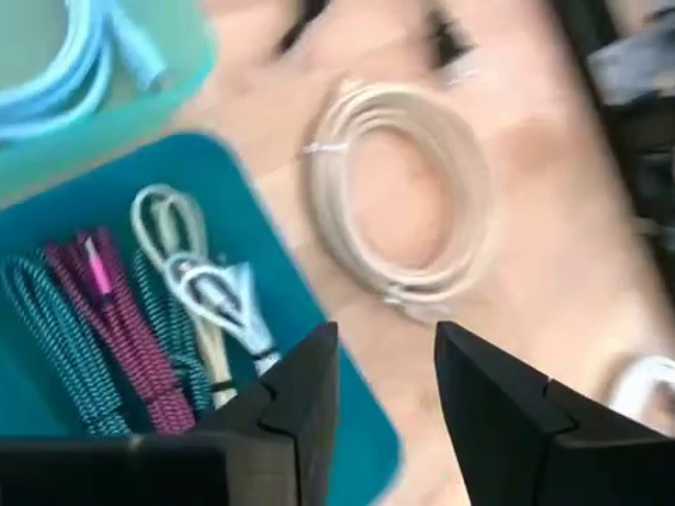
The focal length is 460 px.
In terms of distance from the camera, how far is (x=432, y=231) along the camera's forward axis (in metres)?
0.320

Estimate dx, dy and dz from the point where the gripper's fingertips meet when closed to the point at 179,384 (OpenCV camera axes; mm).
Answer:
(-87, 42, 107)

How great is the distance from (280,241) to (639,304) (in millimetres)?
381

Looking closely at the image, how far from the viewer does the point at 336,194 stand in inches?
11.17

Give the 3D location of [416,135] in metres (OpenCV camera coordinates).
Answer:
(0.056, -0.083, 0.323)

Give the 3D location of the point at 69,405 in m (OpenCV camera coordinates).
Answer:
(-0.121, 0.069, 0.204)

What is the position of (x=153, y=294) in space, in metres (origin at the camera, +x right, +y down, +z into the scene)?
(-0.089, 0.020, 0.222)

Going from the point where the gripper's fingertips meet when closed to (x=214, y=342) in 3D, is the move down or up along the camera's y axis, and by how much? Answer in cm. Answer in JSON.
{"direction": "down", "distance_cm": 2.5}

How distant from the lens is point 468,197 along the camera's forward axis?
328mm

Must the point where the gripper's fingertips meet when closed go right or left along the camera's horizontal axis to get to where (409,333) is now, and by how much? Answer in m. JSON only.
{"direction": "right", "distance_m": 0.037}

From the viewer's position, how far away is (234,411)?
6.5 centimetres

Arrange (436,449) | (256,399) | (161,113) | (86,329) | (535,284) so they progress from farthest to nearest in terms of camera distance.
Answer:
(535,284) > (436,449) > (161,113) > (86,329) > (256,399)

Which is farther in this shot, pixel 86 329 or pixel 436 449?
pixel 436 449

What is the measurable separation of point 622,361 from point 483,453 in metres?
0.407

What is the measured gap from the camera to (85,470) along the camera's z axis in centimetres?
3.6

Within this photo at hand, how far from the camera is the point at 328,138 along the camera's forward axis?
28.8cm

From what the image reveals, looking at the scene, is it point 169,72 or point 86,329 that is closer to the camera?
point 86,329

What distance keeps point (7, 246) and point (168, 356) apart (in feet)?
0.277

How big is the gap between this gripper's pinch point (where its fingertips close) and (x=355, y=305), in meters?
0.178

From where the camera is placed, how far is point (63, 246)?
208 mm

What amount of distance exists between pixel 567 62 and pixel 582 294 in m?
0.211

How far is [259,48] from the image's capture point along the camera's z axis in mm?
275

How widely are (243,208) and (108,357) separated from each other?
0.306ft

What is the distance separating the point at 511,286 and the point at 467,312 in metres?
0.050

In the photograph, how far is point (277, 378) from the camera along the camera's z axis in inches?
2.97

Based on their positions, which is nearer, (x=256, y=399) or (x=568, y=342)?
(x=256, y=399)

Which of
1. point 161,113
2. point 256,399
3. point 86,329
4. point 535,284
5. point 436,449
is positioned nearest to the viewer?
point 256,399
